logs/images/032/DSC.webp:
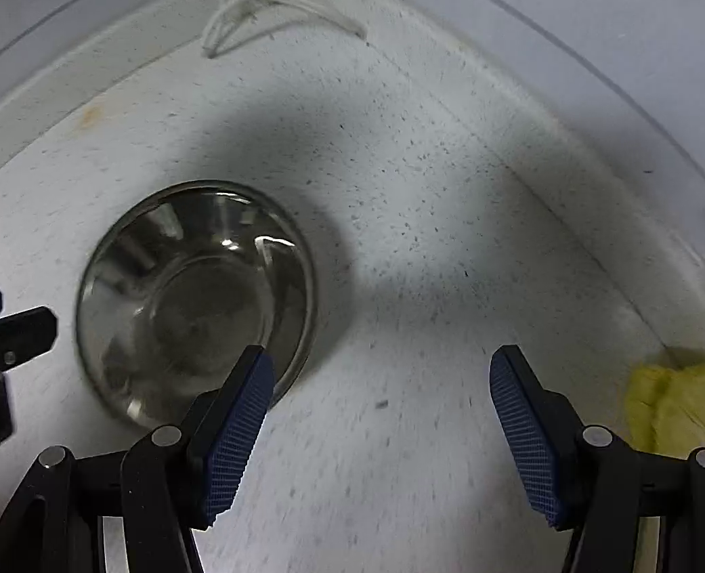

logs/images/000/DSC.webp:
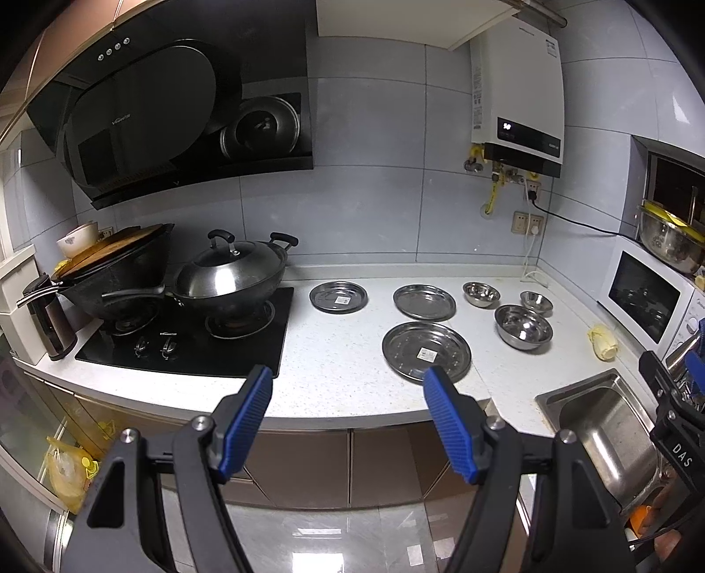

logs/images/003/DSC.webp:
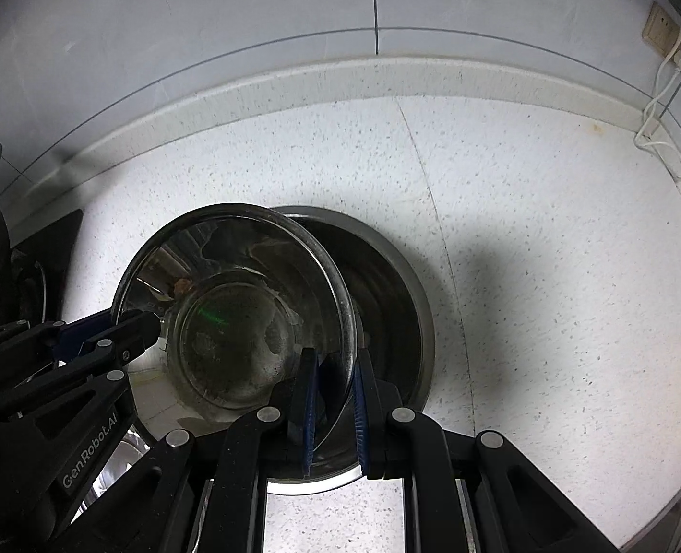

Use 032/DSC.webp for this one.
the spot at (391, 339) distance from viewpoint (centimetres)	21
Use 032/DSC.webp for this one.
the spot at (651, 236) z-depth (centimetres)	18
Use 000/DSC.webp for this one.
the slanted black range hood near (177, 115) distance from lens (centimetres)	38
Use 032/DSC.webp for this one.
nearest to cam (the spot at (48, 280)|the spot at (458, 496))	spot at (458, 496)
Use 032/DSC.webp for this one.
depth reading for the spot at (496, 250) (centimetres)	22
